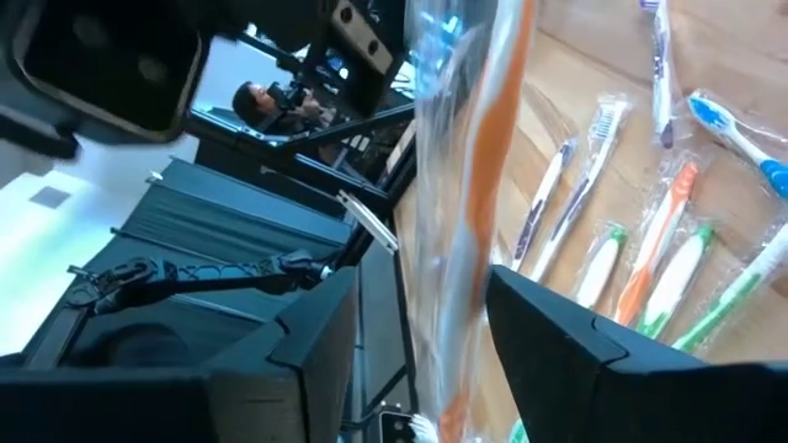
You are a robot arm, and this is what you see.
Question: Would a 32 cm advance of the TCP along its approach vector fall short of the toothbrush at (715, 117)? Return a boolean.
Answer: False

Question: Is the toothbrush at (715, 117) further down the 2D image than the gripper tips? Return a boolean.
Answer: False.

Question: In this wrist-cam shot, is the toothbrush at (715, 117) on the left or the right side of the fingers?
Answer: Right.

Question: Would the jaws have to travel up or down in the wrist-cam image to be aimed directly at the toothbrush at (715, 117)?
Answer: Up.

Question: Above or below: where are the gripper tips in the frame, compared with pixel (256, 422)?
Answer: Above.

